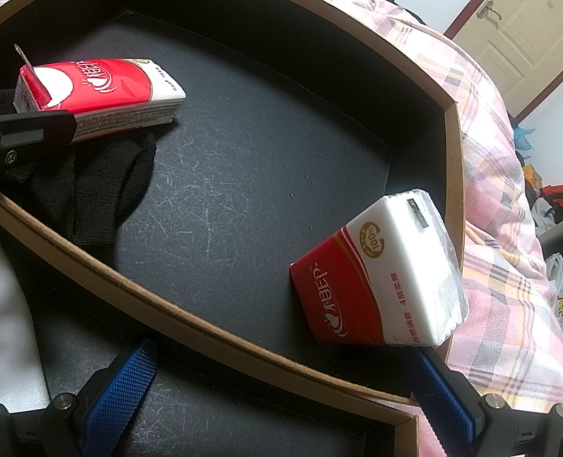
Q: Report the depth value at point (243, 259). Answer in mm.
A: 163mm
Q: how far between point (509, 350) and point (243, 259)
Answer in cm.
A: 16.4cm
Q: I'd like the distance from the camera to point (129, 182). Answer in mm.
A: 138mm
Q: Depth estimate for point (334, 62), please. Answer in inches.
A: 8.0in
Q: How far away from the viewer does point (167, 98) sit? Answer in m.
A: 0.152m
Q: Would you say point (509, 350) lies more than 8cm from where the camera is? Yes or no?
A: yes
